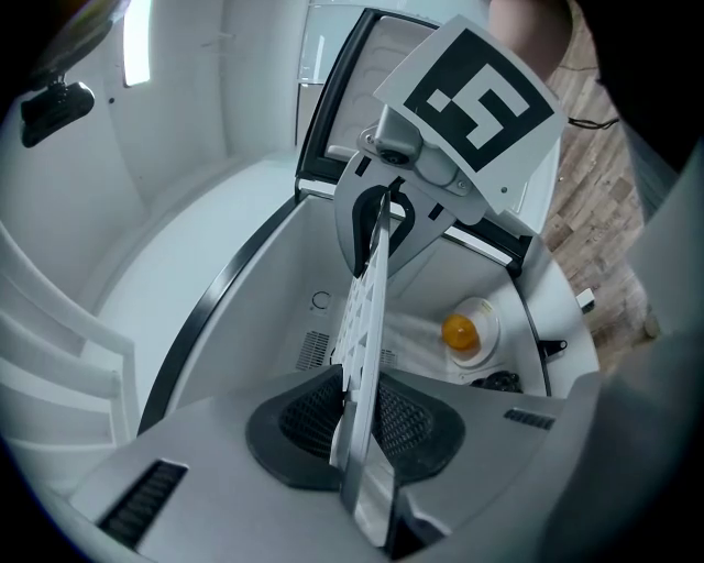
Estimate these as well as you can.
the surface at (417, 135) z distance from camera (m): 0.074
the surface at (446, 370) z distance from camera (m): 0.311
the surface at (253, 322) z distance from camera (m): 0.168
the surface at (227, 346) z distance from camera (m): 0.124
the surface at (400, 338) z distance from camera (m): 0.350
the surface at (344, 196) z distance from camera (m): 0.131
